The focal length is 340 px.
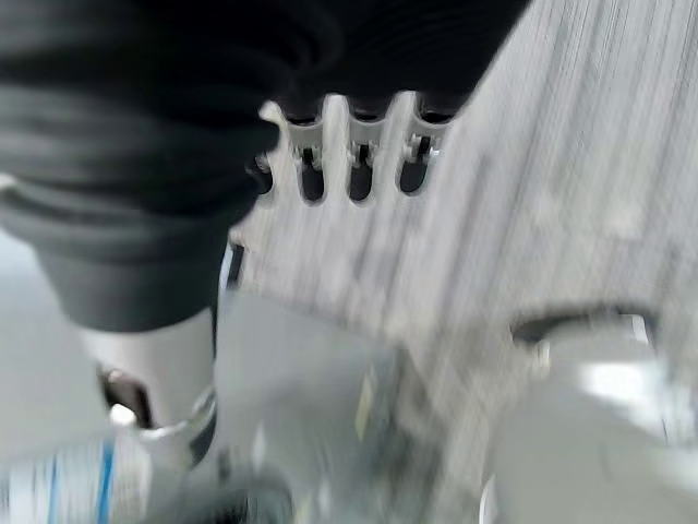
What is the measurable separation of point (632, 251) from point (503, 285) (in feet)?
0.586

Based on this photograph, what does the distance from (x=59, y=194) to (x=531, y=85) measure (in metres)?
0.706

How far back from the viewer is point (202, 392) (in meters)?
0.128

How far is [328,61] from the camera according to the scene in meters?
0.071

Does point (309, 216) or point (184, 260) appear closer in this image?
point (184, 260)

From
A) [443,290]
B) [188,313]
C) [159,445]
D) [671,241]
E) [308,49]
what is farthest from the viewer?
[443,290]

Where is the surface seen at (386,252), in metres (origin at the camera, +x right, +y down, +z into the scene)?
(0.114, -0.054, 0.721)

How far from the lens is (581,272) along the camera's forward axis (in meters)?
0.539

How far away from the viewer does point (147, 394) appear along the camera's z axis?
0.369 ft

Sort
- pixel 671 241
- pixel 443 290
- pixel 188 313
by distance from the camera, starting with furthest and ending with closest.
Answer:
pixel 443 290, pixel 671 241, pixel 188 313

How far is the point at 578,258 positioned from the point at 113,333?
0.633m

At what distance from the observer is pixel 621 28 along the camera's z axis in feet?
1.675

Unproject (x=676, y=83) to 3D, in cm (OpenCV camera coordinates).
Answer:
(48.8, -27.6, 47.7)

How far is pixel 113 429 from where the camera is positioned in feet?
0.871

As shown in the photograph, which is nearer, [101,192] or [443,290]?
[101,192]

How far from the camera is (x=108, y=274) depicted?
0.075m

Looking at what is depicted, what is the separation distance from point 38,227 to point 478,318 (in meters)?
0.644

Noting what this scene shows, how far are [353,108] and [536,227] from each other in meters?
0.571

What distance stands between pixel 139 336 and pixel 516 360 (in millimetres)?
626

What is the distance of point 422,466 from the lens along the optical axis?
675 mm

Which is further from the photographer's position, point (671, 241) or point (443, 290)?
point (443, 290)

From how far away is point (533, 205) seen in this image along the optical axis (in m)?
0.574

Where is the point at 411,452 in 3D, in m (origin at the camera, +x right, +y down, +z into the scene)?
(0.158, 0.346, 0.687)
